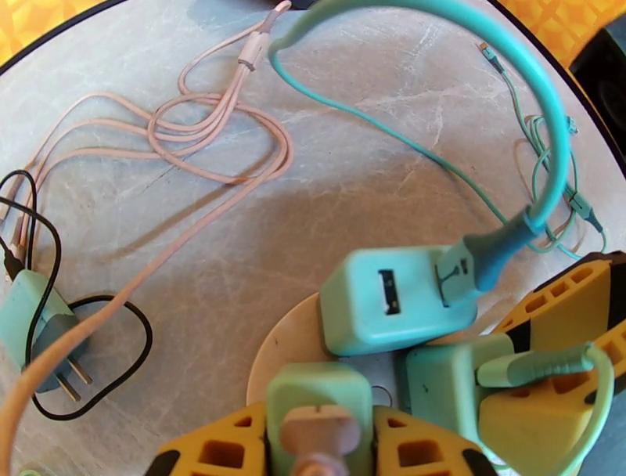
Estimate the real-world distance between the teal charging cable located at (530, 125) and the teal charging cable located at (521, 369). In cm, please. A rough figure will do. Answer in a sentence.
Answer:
The vector from the teal charging cable located at (530, 125) to the teal charging cable located at (521, 369) has a length of 26 centimeters.
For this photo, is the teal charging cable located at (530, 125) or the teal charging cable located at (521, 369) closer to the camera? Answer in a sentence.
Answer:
Between the teal charging cable located at (521, 369) and the teal charging cable located at (530, 125), the nearer to the camera turns out to be the teal charging cable located at (521, 369).
